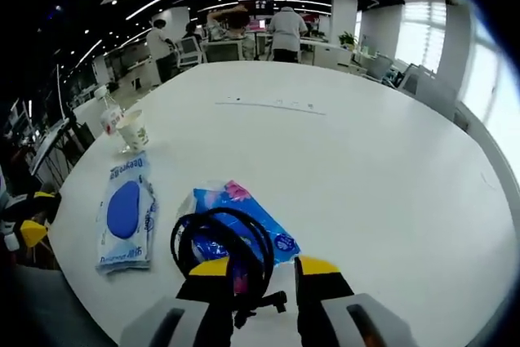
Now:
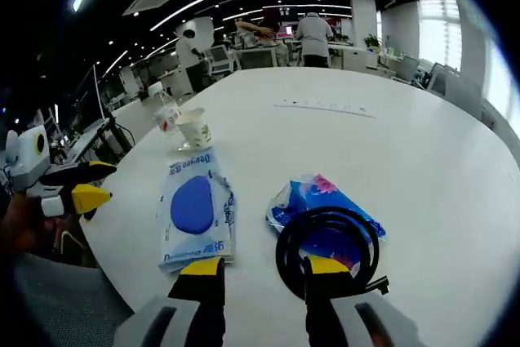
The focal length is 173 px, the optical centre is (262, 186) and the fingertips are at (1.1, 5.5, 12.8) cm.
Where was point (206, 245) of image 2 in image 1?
[130, 250]
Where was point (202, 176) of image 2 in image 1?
[133, 181]
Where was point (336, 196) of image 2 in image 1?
[249, 204]
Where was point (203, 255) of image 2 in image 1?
[126, 260]
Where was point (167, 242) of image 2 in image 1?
[103, 245]
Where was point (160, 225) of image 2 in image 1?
[98, 229]
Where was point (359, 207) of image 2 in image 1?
[272, 218]
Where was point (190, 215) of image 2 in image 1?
[121, 221]
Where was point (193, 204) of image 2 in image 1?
[123, 209]
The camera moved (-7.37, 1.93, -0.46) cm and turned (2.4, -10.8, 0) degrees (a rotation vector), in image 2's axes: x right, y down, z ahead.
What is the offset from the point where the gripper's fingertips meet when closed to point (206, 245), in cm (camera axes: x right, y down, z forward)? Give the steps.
Match in image 1: (130, 250)
Lens distortion: too large to triangulate
Depth by eye: about 20.3 cm
Right of the camera: about -7.1 cm
Down from the camera: about 7.5 cm
Offset = (right, down, depth) - fingertips = (-7.1, 7.5, 20.3) - (1.1, 5.5, 12.8) = (-8.2, 2.0, 7.5) cm
Is that point where the fingertips would close? no
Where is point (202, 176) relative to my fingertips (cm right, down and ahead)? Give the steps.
Match in image 1: (133, 181)
Lens distortion: too large to triangulate
Depth by eye: about 28.8 cm
Right of the camera: about -10.6 cm
Down from the camera: about -1.6 cm
Offset = (right, down, depth) - fingertips = (-10.6, -1.6, 28.8) - (1.1, 5.5, 12.8) = (-11.7, -7.1, 16.0) cm
Is that point where the fingertips would close? no
